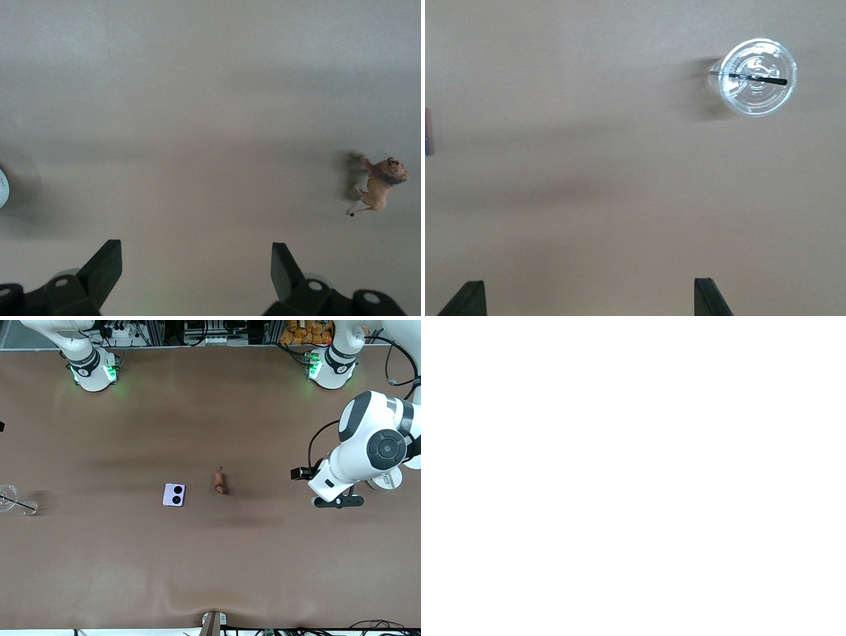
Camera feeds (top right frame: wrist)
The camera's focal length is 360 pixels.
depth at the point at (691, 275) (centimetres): 67.1
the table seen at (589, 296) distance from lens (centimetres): 67.8
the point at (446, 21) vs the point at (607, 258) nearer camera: point at (446, 21)
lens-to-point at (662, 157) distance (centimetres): 61.6
